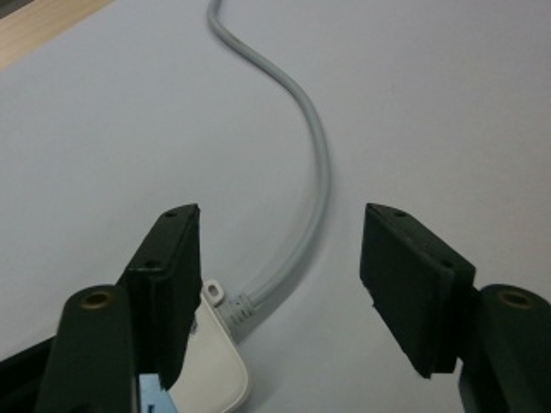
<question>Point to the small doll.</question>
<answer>Not visible</answer>
